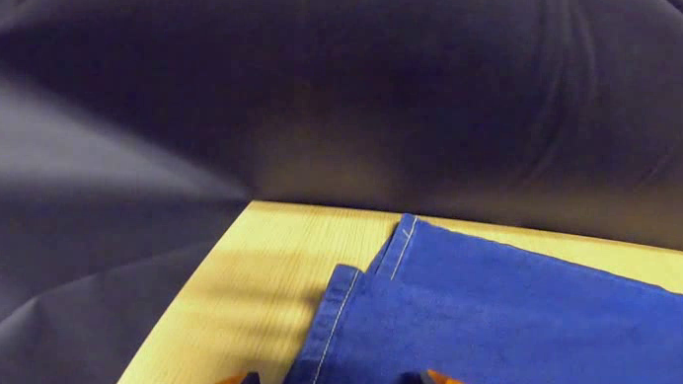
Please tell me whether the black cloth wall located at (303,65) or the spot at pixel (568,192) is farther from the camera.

The spot at pixel (568,192).

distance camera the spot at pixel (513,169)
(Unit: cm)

~21.5 cm.

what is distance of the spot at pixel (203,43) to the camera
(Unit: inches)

~6.5 in.

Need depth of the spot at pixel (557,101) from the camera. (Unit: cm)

~16.2 cm.

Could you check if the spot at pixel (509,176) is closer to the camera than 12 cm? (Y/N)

N.

